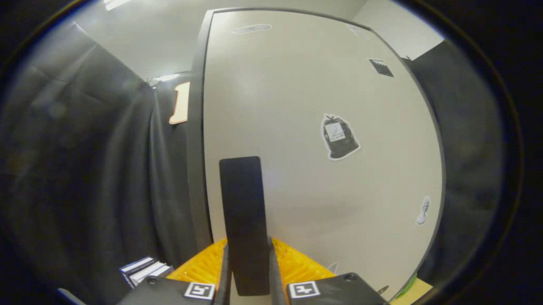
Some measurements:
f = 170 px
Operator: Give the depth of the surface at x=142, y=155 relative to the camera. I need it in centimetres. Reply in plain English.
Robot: Maybe 69.1 cm.
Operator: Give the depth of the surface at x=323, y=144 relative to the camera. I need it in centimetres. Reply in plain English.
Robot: Maybe 14.6 cm.
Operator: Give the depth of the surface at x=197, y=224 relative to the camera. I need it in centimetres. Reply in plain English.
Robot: Maybe 13.0 cm.
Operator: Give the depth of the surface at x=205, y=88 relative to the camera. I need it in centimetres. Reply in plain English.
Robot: Maybe 14.8 cm.
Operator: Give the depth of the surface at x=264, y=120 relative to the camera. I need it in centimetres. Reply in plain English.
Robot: Maybe 14.7 cm.
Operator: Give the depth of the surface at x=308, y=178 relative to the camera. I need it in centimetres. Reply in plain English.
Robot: Maybe 14.1 cm.
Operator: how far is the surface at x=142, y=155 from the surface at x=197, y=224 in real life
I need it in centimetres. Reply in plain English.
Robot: About 80.8 cm apart.
